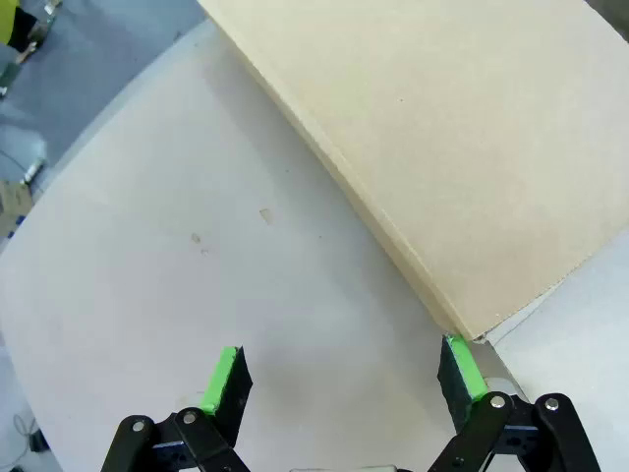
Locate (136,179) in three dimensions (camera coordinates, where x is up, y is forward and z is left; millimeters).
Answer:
(55, 287, 158)

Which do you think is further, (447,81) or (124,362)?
(124,362)

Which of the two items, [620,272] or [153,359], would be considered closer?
[620,272]

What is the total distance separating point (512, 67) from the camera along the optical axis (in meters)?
0.12

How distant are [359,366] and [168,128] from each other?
0.25 metres

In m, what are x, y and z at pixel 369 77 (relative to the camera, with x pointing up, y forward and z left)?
(0.069, 0.137, -0.023)

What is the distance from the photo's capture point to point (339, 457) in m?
0.23

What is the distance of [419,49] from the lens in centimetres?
12.8

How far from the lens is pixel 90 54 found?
4.809 feet

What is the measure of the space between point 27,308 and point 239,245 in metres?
0.28

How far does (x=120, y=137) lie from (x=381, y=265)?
267 mm

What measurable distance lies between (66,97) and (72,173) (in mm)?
1720

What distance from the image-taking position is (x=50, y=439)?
28.1 centimetres

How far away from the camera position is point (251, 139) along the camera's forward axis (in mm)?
269

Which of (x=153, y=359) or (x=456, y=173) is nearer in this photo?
(x=456, y=173)

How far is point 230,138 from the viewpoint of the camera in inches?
10.75

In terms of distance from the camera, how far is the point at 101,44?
145.7 centimetres

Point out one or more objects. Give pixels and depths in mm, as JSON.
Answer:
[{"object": "box", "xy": [442, 138], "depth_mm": 124}, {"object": "bare tabletop", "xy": [198, 247], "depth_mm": 266}]
